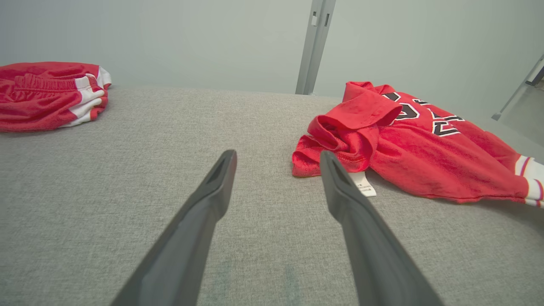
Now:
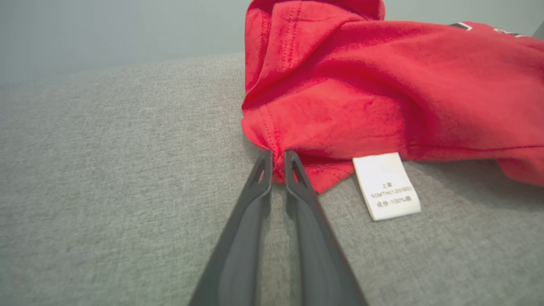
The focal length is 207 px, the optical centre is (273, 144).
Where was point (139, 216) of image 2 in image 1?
[222, 149]
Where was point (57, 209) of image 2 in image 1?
[186, 142]
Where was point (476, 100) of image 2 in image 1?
[362, 123]
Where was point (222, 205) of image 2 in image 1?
[257, 151]
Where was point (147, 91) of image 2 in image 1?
[217, 103]
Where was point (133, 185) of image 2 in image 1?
[218, 139]
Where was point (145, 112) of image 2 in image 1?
[218, 113]
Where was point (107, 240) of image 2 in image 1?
[211, 154]
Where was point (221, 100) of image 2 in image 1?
[257, 114]
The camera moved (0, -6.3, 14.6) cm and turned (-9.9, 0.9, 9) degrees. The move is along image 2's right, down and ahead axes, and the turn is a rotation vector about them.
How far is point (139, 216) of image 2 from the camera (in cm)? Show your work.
Same point in image 1: (222, 149)
Lens distortion: small
Corrected for the turn = (222, 149) rotated by (9.9, -0.9, -9) degrees = (217, 121)
Parallax in y = 121 - 216 = -95 px
Pixels from centre = 121 - 144 = -23 px
Depth = (focal length * move down - pixels from centre * move ahead) / parallax = (207 * (-6.3) - (-23) * 14.6) / (-95) = (-1304.1 - (-335.8)) / (-95) = -968.3 / (-95) = 10.2 cm
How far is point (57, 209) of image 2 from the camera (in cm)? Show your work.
Same point in image 1: (186, 142)
Lens distortion: too large to triangulate
Estimated depth ~ 10.1 cm
